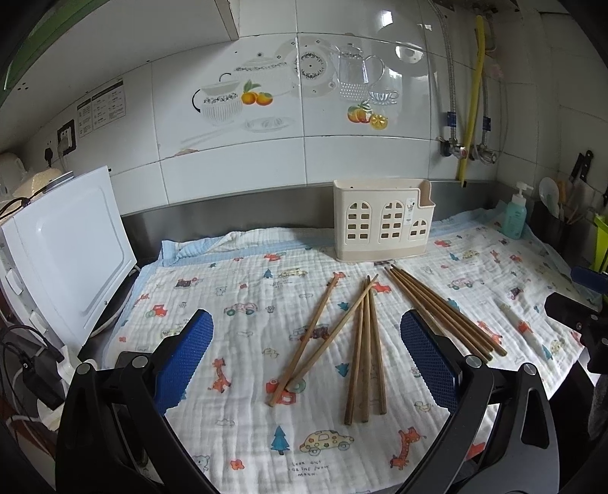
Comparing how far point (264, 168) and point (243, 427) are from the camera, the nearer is point (243, 427).
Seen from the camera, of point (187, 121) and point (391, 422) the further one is point (187, 121).
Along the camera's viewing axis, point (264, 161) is 47.9cm out.
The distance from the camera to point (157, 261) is 46.0cm.
